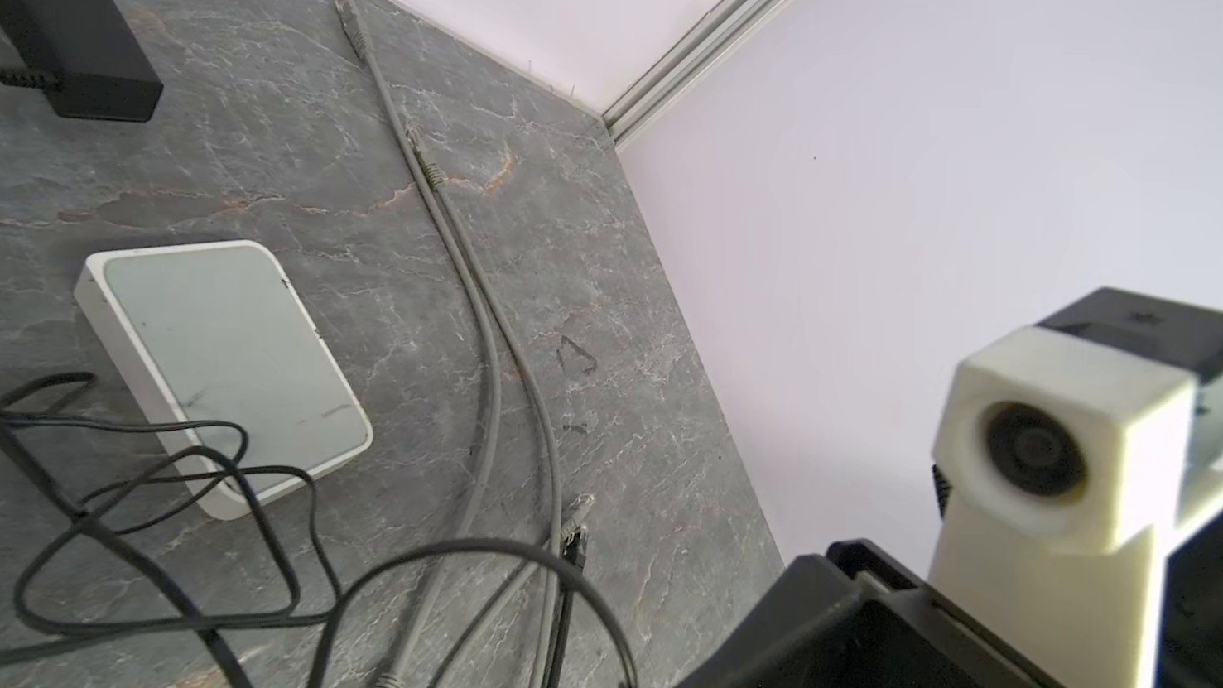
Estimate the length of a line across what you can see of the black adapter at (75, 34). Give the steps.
Actual size: about 4.3 cm
Edges: (27, 65), (118, 8)
Apparent size = sqrt((118 - 27)^2 + (65 - 8)^2) = 107 px
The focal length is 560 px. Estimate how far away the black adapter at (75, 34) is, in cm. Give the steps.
Distance from the camera = focal length * actual size / apparent size = 560 * 4.3 / 107 = 22.5 cm
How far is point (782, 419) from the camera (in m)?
0.686
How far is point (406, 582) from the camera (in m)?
0.278
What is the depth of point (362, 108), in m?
0.376
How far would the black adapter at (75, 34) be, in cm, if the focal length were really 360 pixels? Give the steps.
Distance from the camera = focal length * actual size / apparent size = 360 * 4.3 / 107 = 14.5 cm
